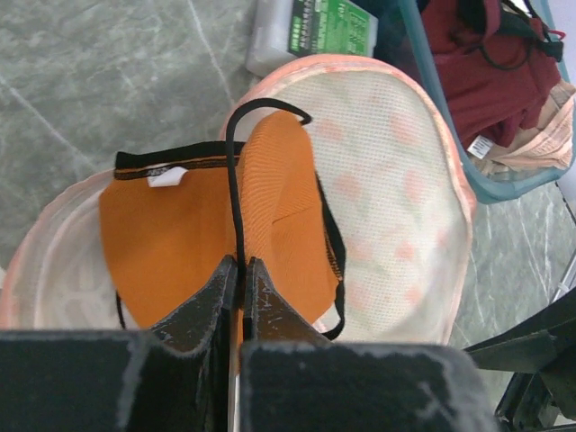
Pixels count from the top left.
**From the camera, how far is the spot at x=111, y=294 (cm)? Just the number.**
24.8

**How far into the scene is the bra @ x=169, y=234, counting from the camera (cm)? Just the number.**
21.1

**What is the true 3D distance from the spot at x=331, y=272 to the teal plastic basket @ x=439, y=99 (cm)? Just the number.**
17.8

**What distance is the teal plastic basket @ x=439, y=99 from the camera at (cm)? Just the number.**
32.5

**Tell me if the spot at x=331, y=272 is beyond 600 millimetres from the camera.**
no

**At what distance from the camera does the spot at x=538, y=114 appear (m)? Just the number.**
0.426

